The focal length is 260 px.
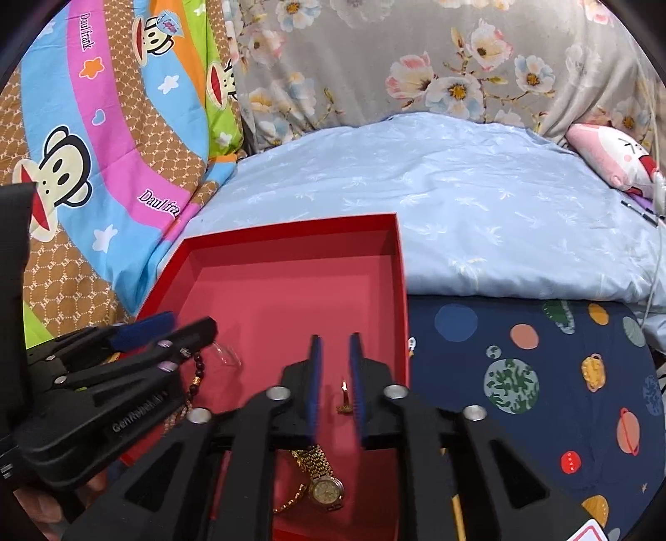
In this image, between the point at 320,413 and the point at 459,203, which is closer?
the point at 320,413

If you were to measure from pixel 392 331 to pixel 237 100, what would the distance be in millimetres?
930

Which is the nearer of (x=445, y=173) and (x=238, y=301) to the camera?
(x=238, y=301)

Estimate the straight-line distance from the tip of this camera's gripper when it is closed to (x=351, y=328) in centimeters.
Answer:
8.0

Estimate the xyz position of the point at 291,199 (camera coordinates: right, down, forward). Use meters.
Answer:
(-0.072, -0.136, 0.417)

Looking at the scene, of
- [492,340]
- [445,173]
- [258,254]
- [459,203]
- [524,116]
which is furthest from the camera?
[524,116]

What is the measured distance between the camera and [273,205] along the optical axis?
1.347 feet

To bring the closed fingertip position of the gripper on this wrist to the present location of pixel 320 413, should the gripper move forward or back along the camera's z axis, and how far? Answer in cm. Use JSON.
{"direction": "forward", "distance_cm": 3.6}

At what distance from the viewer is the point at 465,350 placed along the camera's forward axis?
19.4 centimetres

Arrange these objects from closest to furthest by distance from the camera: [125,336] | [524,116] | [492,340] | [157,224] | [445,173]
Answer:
[125,336] < [492,340] < [157,224] < [445,173] < [524,116]

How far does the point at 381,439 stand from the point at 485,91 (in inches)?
40.88

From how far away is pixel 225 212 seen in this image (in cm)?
42.4

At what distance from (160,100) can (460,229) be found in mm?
758

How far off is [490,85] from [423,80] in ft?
0.829

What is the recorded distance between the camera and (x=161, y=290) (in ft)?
0.760

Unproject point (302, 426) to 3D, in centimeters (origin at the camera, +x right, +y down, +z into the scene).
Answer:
(-1.0, 4.4, 6.8)

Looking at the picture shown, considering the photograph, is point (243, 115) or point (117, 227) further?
point (243, 115)

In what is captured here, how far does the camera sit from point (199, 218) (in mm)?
429

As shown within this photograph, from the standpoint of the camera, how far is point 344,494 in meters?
0.122

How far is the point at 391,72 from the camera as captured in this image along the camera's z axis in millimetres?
670

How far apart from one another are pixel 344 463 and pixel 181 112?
30.67 inches

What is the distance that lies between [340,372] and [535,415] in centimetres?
16.2

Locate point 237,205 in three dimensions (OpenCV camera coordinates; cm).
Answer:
(-17.6, -13.6, 43.3)

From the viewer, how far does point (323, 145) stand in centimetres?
74.1

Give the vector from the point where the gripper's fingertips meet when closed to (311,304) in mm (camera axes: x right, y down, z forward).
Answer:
(-22, -14, 102)

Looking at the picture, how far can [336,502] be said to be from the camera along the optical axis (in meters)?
0.115

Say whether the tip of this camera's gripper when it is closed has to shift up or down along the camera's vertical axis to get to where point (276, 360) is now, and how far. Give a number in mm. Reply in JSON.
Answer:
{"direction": "down", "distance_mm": 29}
